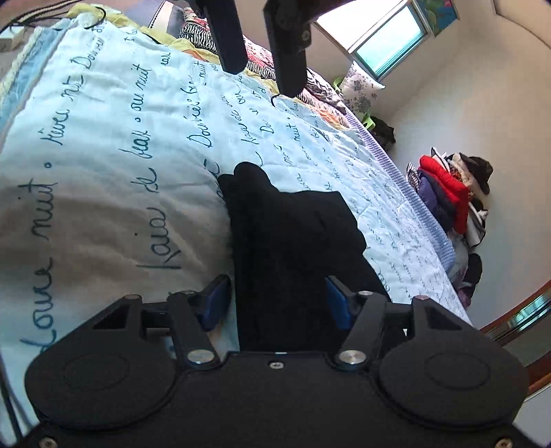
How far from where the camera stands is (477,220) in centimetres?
168.0

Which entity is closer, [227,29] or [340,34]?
[227,29]

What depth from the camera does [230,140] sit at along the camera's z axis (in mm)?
253

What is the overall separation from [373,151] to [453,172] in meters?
1.11

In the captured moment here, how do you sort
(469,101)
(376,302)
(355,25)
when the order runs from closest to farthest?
(376,302) < (355,25) < (469,101)

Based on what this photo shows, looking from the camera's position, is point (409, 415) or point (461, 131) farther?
point (461, 131)

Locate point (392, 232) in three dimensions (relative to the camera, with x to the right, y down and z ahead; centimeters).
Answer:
(21.8, 1.8, 45.3)

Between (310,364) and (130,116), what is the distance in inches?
8.14

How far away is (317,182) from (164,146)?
0.22 meters

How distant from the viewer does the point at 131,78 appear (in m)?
0.20

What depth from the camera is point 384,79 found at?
7.596 ft

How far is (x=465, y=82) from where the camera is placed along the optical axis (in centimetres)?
204.9

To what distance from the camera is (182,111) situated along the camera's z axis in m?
0.23

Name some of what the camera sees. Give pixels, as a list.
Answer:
- dark pants (293, 241)

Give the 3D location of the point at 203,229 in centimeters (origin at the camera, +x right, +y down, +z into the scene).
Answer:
(-4.6, 0.4, 15.7)

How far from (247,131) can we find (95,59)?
0.20 meters

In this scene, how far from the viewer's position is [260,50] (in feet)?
3.33

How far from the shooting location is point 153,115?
190 millimetres
